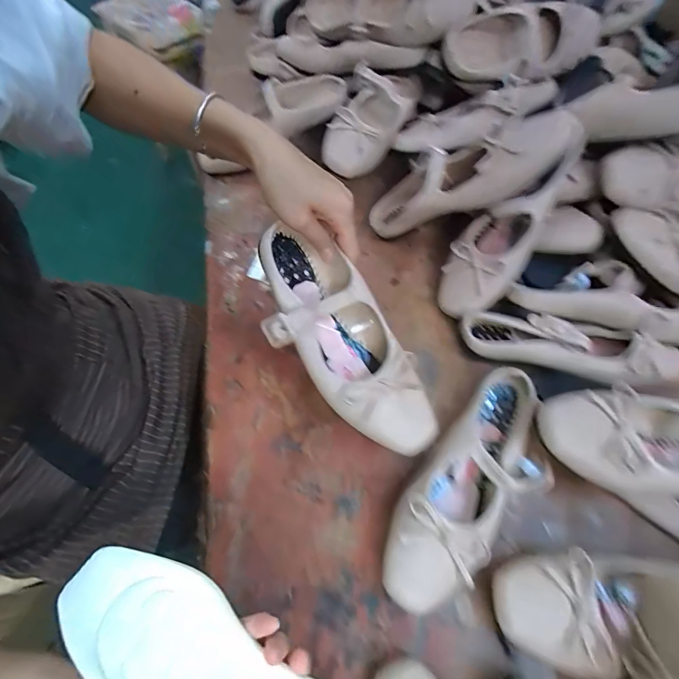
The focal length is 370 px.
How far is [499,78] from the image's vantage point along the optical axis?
1.628 ft

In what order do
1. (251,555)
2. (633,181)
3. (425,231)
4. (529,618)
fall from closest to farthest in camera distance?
(529,618), (251,555), (633,181), (425,231)

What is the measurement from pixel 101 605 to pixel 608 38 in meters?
0.997

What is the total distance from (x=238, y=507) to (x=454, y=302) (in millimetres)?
317

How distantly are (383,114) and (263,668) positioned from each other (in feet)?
2.030

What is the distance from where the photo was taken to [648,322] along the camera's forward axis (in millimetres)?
394

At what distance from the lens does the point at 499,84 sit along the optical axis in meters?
0.503

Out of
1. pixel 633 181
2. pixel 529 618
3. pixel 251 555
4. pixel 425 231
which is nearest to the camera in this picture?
pixel 529 618

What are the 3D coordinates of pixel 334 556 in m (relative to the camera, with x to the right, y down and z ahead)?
(-0.004, 0.199, 0.336)

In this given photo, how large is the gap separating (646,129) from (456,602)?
0.509 meters

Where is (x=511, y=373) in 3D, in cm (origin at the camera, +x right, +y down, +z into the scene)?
(18.4, 3.6, 39.2)

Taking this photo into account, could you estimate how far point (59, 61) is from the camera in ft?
0.858

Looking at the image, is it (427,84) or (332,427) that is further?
(427,84)

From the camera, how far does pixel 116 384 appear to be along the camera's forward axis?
41.9 centimetres

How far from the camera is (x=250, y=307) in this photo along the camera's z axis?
1.512 feet

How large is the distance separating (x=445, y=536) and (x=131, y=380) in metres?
0.383

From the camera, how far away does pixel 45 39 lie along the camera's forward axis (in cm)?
25.2

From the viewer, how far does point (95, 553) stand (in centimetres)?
25.6

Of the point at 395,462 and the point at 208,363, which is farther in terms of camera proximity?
the point at 208,363

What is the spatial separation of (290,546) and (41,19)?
0.456 meters

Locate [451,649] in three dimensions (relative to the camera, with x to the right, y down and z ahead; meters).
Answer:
(0.093, 0.256, 0.303)

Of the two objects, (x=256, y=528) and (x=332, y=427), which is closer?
(x=256, y=528)

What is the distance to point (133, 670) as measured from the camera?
8.71 inches
